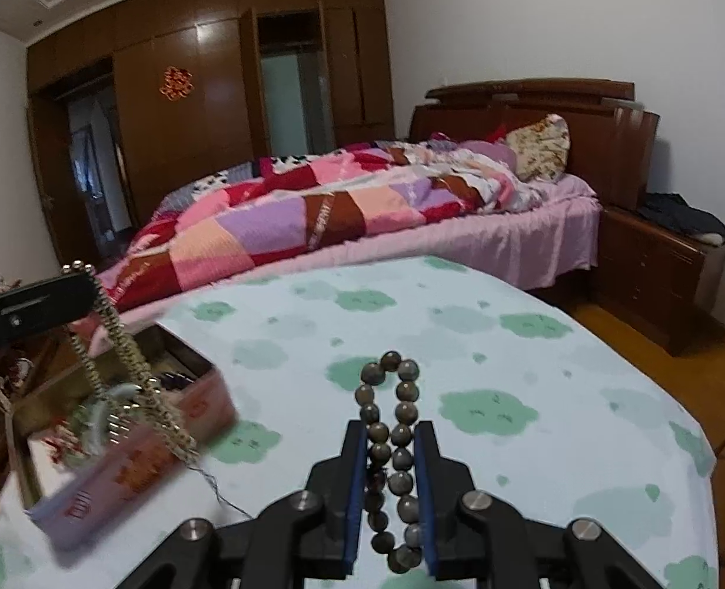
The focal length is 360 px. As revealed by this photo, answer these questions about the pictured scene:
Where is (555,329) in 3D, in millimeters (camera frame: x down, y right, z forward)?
(29, 182, 306)

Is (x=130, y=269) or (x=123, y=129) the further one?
(x=123, y=129)

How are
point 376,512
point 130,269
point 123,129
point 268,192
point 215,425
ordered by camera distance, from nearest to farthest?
point 376,512, point 215,425, point 130,269, point 268,192, point 123,129

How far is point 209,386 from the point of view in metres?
0.247

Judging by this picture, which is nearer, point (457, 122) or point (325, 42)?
point (457, 122)

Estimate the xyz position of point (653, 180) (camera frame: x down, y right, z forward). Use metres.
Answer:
(-0.607, 1.358, 1.244)

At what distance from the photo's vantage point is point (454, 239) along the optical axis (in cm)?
109.3

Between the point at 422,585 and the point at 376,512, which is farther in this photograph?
the point at 422,585

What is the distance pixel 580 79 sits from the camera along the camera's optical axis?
4.456ft

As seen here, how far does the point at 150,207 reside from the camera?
2.885 metres

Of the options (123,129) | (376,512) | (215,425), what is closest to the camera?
(376,512)

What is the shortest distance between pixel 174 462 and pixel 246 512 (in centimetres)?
7.9

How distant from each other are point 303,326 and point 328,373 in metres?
0.084

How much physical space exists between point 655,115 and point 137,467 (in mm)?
1874

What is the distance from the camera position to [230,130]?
293.2 cm

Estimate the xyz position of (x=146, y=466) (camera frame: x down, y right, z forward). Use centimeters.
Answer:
(11.6, -15.9, 20.3)

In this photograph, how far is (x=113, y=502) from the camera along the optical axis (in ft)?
0.587

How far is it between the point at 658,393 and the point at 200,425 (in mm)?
369

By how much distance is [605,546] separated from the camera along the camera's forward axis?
48 millimetres

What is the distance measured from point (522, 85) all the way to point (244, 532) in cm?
228.7

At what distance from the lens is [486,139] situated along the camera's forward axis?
6.141 ft

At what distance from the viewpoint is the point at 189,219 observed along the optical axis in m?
1.125

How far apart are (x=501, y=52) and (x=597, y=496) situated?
2591mm
